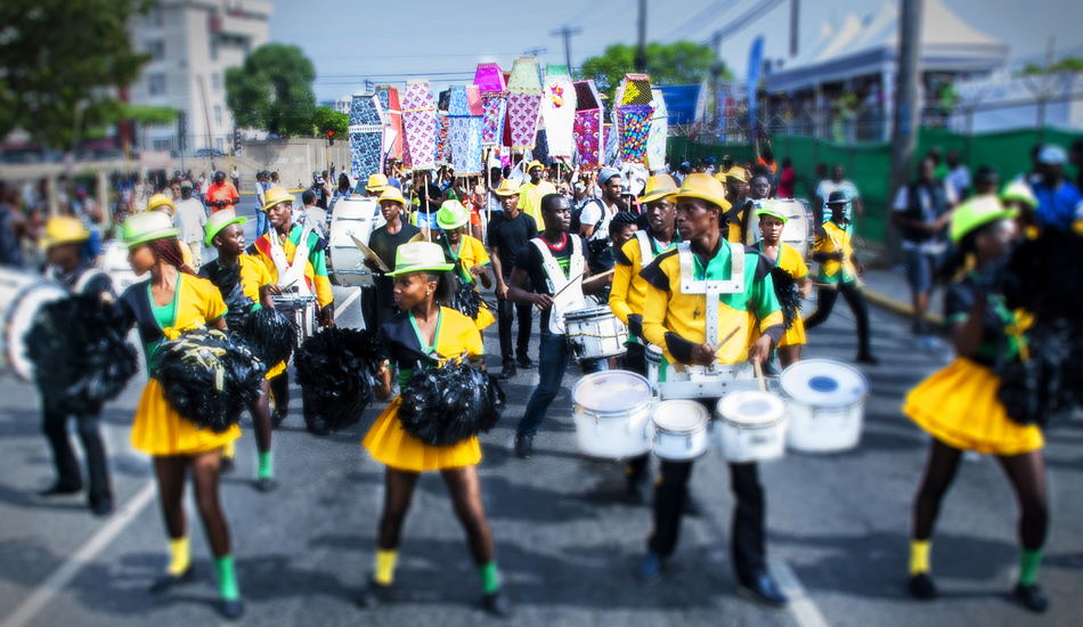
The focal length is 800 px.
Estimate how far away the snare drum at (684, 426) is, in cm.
312.7
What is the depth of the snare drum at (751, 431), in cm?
286.7
